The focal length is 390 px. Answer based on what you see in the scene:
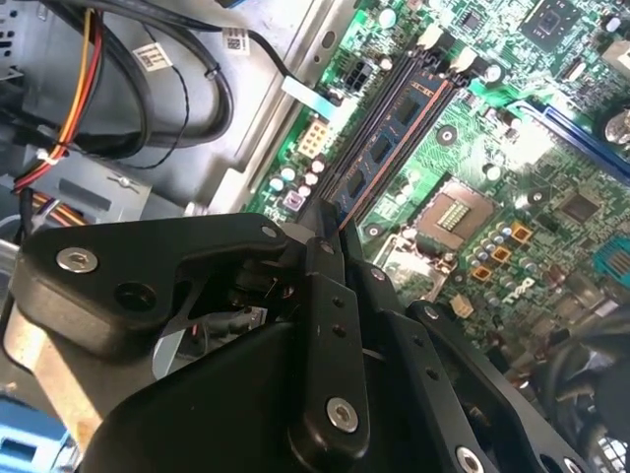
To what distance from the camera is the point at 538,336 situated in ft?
0.965

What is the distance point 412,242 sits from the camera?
259 mm

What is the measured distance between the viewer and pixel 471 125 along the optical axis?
22.2 centimetres

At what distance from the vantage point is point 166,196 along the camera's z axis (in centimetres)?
26.1

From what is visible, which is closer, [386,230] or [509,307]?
[386,230]

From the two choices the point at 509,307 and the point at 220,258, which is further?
the point at 509,307

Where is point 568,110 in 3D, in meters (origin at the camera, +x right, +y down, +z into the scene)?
(0.143, -0.071, 0.217)

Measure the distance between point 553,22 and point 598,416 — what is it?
211mm

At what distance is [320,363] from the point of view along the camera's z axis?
7.1 cm

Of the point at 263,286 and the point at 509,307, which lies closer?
the point at 263,286

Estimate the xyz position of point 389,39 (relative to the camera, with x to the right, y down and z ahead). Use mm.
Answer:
(39, -101, 199)

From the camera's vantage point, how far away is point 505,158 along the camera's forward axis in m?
0.232

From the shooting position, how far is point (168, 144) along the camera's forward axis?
9.14 inches

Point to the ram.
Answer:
(394, 132)

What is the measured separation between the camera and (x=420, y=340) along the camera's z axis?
0.301 ft

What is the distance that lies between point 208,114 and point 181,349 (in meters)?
0.143

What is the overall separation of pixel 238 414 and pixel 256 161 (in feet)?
0.651
